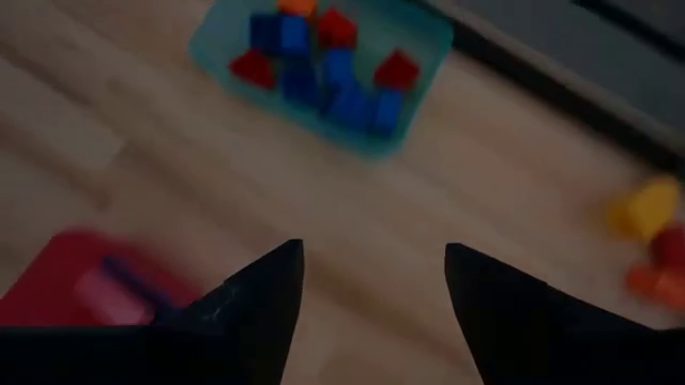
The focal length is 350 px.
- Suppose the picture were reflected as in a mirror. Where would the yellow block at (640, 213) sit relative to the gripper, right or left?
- Left.
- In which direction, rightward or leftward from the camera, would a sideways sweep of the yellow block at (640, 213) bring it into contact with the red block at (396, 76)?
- Leftward.
